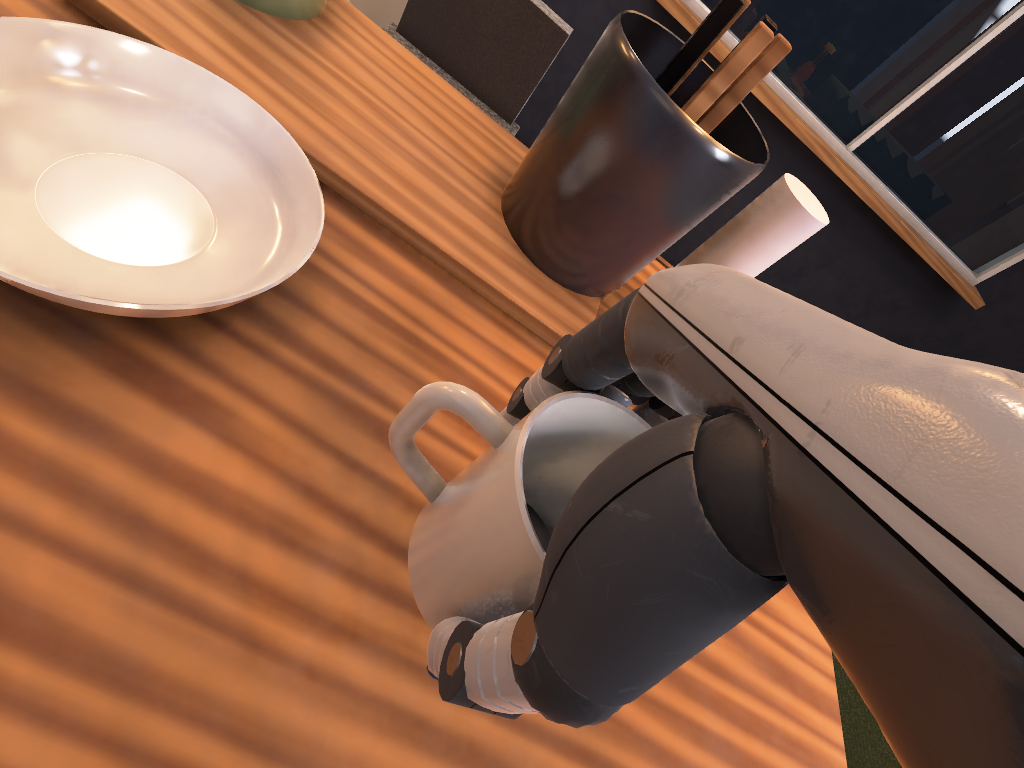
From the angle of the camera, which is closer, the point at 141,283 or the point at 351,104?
the point at 141,283

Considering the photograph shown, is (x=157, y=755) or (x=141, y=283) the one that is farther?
(x=141, y=283)

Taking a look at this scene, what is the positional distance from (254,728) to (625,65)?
0.528m

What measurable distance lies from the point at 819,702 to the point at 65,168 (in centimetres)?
77.7

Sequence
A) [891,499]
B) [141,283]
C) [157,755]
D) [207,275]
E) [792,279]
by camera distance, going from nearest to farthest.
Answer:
[891,499], [157,755], [141,283], [207,275], [792,279]

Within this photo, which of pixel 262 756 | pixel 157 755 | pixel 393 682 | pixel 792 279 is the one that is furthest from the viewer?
pixel 792 279

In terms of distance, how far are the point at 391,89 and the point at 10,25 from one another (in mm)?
332

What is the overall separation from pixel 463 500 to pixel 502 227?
0.440m

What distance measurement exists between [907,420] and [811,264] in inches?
116.42

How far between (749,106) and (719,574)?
102.60 inches

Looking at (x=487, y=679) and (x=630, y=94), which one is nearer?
(x=487, y=679)

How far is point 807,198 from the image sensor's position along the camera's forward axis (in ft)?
1.849

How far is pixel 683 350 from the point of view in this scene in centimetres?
12.7

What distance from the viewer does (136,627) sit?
274 millimetres

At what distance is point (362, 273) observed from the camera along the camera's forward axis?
18.60 inches

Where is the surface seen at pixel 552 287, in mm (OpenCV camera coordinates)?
(44, -105, 580)

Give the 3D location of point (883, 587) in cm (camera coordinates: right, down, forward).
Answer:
(4.8, 2.6, 6.9)

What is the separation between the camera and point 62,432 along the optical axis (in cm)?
29.7

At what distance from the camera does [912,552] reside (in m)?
0.068

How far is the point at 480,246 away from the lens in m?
0.547

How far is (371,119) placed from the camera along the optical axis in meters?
0.551

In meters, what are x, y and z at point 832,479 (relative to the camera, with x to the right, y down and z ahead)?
(0.048, 0.014, 0.079)

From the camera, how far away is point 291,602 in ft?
1.042
